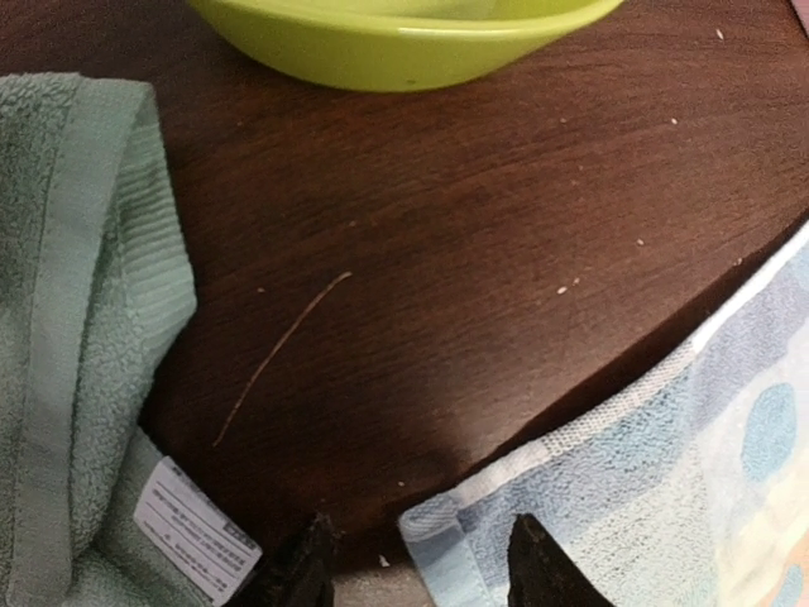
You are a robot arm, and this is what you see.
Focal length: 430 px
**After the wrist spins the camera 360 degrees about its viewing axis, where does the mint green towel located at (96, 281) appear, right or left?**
left

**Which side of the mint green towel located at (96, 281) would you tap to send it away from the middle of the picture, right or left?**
right

